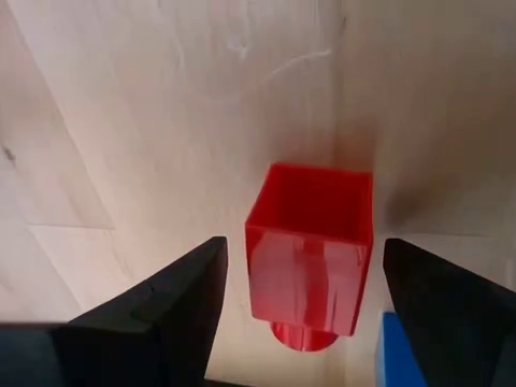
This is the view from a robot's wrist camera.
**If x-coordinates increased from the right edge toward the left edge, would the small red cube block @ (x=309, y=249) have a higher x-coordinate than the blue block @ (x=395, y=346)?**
Yes

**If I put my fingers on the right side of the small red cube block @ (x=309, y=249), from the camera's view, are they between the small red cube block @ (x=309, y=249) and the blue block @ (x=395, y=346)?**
Yes

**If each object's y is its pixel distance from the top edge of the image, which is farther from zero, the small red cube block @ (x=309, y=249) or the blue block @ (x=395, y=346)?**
The blue block

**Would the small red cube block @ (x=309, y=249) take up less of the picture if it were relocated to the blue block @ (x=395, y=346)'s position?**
Yes

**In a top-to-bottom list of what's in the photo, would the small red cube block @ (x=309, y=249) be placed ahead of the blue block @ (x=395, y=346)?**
Yes

